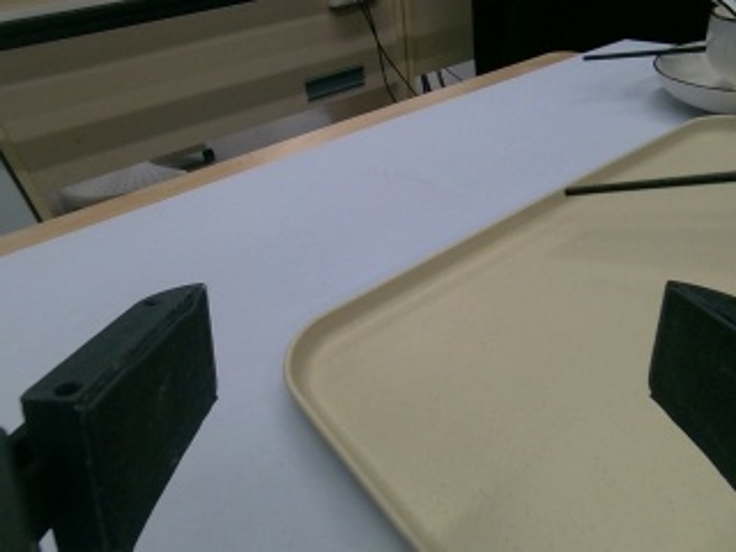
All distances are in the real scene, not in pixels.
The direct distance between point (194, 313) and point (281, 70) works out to 1418 millimetres.
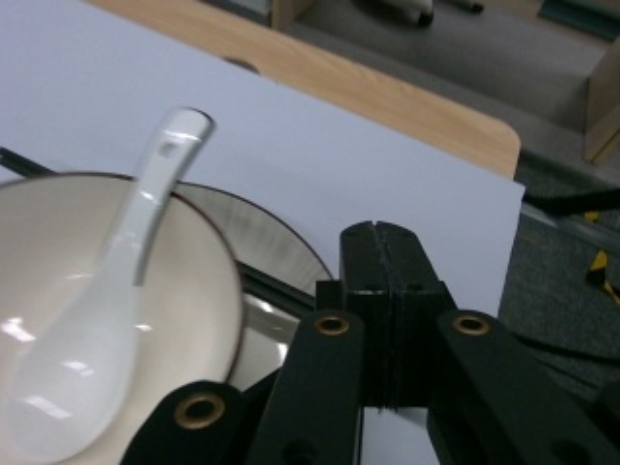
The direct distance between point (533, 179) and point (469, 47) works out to 668 millimetres.
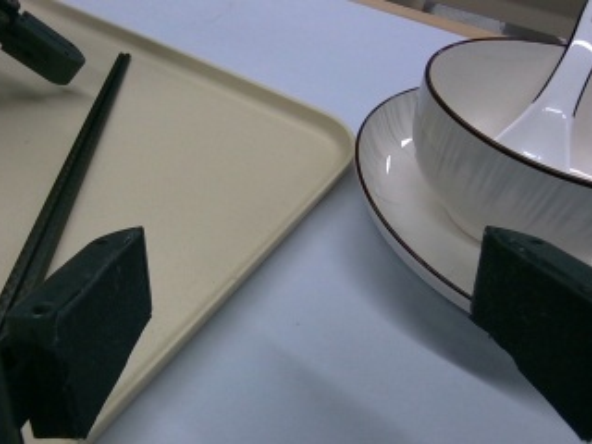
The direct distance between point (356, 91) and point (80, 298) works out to 266 millimetres.
